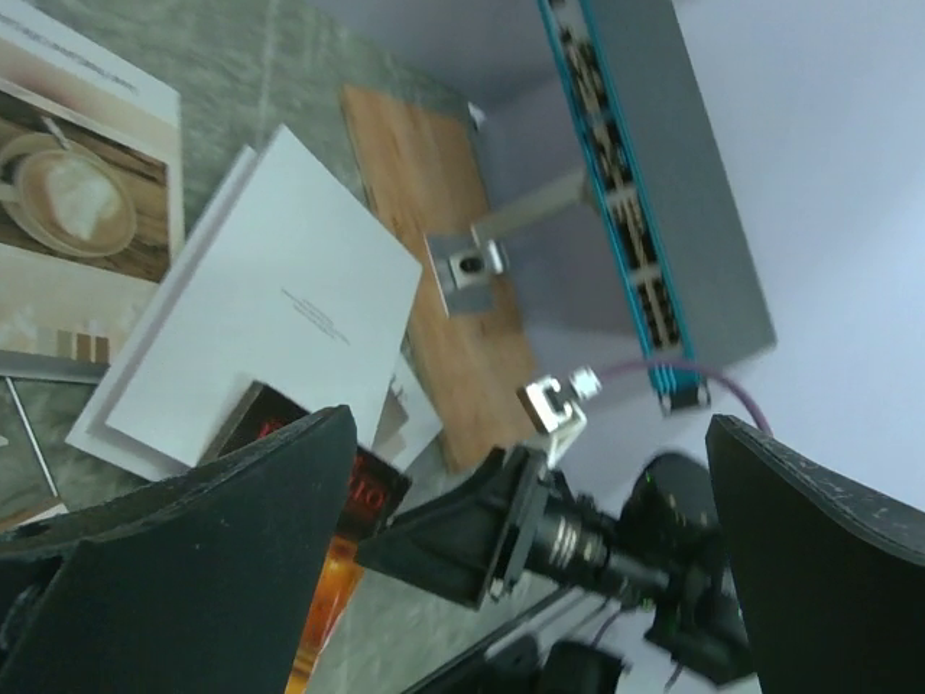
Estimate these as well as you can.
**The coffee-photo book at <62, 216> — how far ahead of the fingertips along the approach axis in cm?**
Estimated 20.8 centimeters.

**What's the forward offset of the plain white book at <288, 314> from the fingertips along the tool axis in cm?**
That'd be 21.7 centimeters.

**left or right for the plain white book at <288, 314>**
The plain white book at <288, 314>? left.

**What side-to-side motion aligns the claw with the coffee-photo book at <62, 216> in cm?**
Approximately 28.5 centimeters left.

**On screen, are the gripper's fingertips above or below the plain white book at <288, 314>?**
The gripper's fingertips appear below the plain white book at <288, 314> in the photo.

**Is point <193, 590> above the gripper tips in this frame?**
No.

